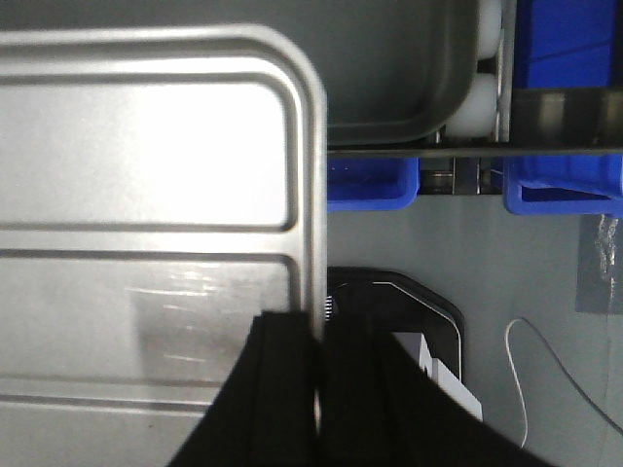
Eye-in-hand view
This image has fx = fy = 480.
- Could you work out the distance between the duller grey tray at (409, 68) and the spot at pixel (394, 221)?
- approximately 79.2 centimeters
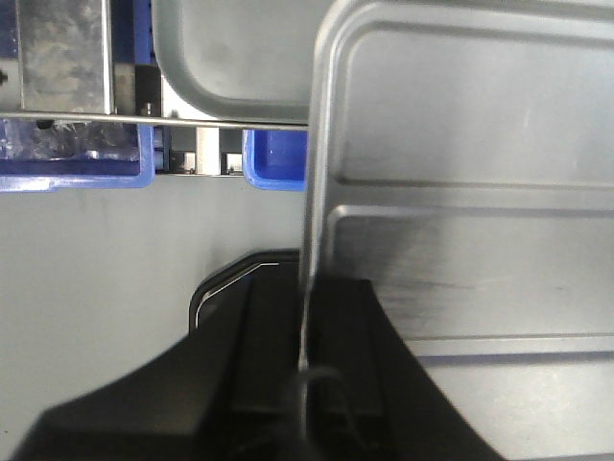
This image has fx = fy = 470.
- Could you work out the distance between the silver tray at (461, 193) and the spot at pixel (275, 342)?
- approximately 7.3 centimeters
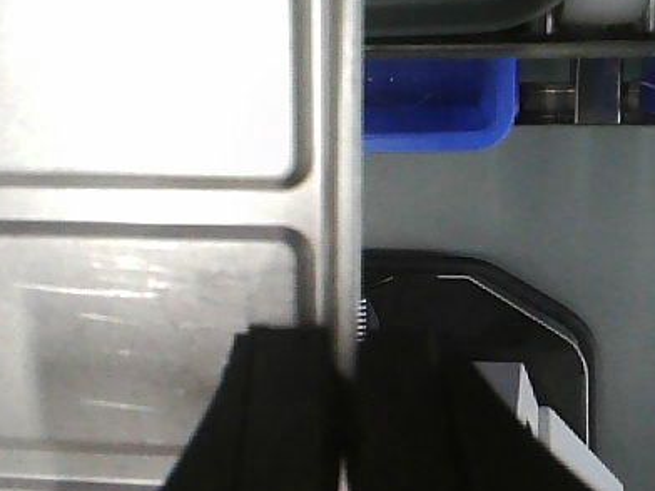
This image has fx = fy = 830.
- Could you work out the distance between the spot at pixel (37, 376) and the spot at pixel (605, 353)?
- approximately 99.0 centimeters
